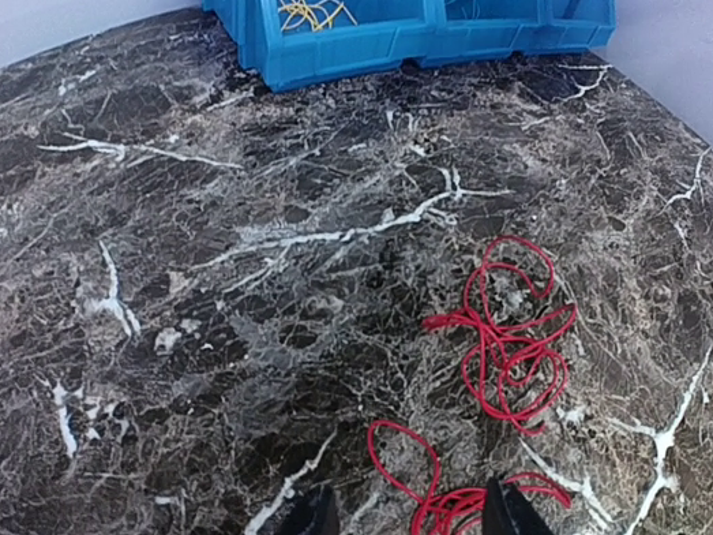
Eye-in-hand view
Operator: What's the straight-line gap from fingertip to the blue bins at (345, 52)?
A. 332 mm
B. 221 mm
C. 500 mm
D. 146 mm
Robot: A.
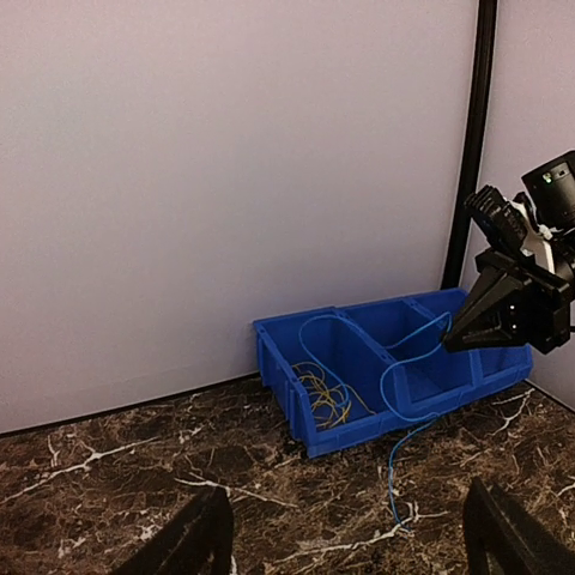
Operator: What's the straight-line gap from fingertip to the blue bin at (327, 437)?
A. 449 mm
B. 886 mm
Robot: A.
